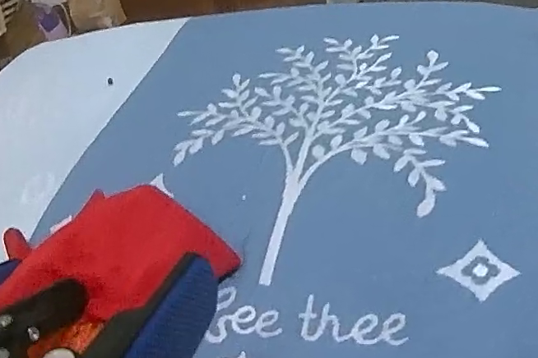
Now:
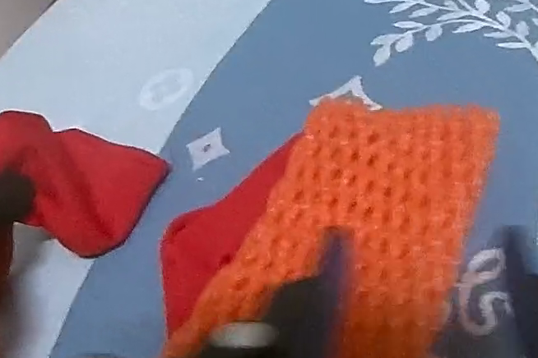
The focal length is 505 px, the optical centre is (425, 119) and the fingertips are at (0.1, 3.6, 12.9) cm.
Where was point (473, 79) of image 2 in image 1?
[237, 170]
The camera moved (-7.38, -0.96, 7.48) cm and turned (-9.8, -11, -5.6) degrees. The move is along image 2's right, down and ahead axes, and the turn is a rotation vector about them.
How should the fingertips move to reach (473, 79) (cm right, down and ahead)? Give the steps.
Match in image 1: (237, 170)
Lens distortion: too large to triangulate
Depth by eye ~ 21.2 cm
Right of the camera = (x - centre x) * depth / focal length = (473 - 425) * 21.2 / 505 = 2.0 cm
Down from the camera = (y - centre y) * depth / focal length = (79 - 119) * 21.2 / 505 = -1.7 cm
Offset = (right, down, depth) - fingertips = (2.0, -1.7, 21.2) - (0.1, 3.6, 12.9) = (1.9, -5.3, 8.3) cm
Between the fingers? no
